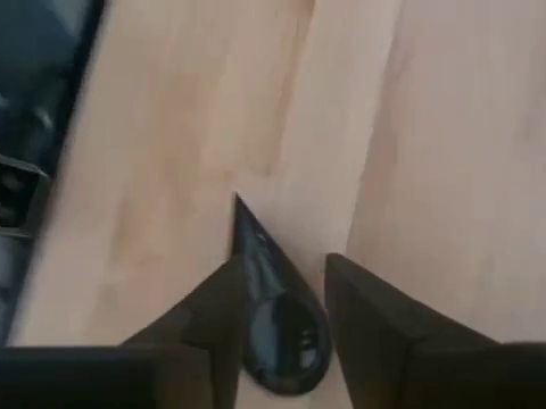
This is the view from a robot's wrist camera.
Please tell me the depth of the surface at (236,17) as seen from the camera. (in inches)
8.8in.

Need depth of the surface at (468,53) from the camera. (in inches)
7.2in.

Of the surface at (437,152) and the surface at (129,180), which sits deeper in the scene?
The surface at (129,180).

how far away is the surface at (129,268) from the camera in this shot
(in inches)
8.5in.

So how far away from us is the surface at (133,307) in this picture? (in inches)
8.3in.

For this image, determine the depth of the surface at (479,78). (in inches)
7.1in.

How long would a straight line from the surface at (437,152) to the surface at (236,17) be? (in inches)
5.6in.

